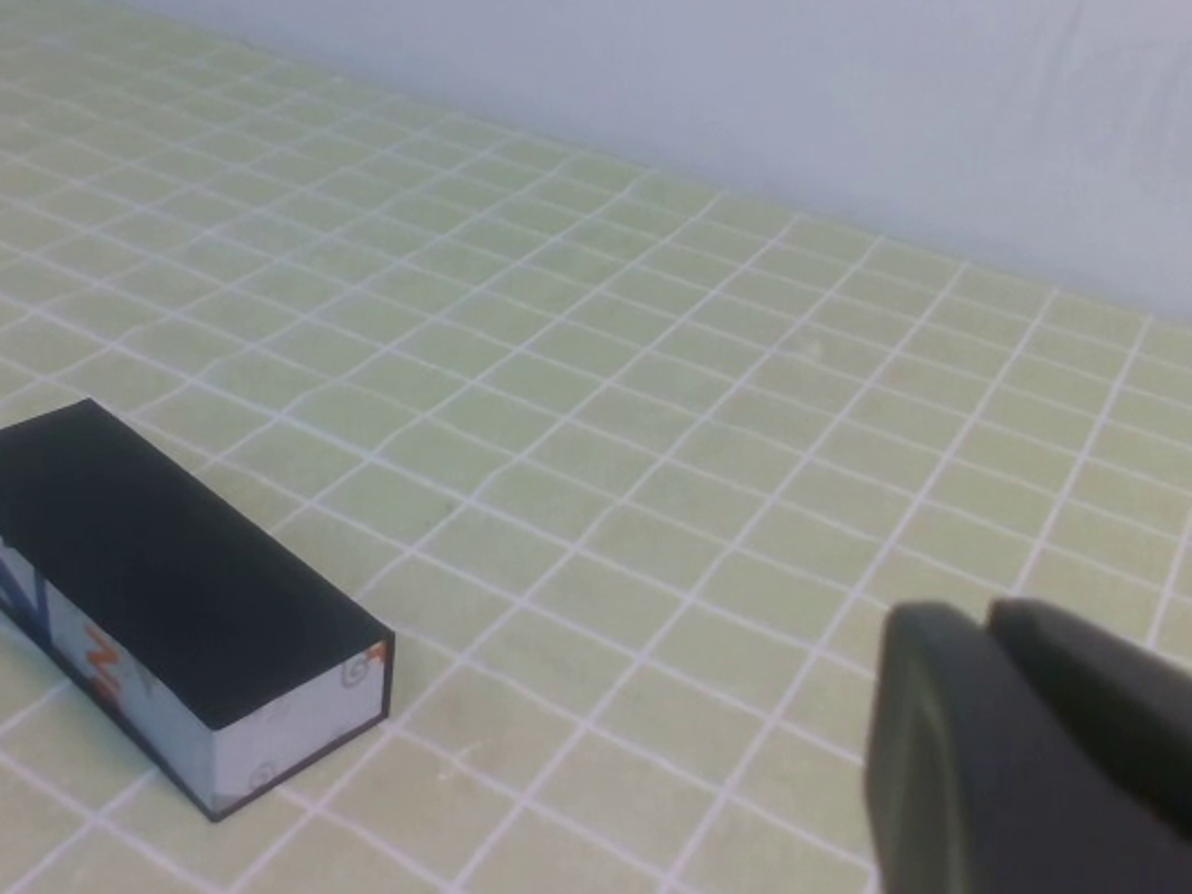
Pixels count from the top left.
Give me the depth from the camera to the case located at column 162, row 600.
41.9 cm, roughly.
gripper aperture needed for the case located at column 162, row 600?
Maybe 7.3 cm.
